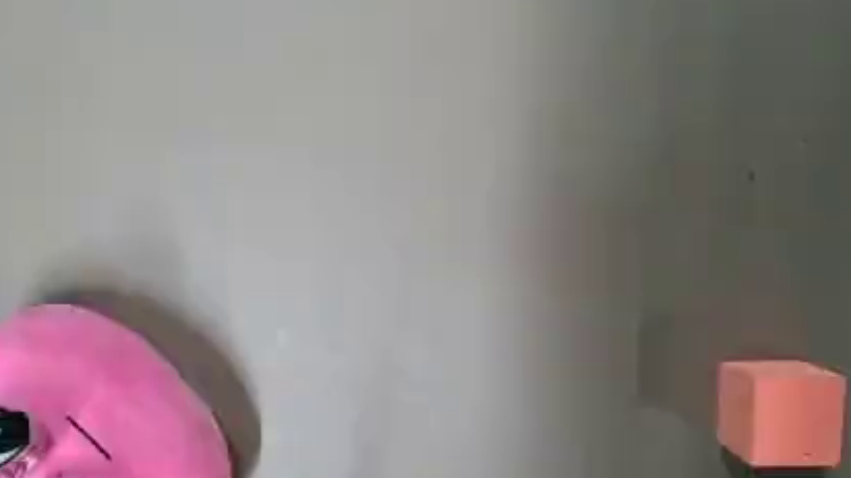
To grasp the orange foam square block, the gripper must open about 7.9 cm.
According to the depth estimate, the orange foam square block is 52.5 cm from the camera.
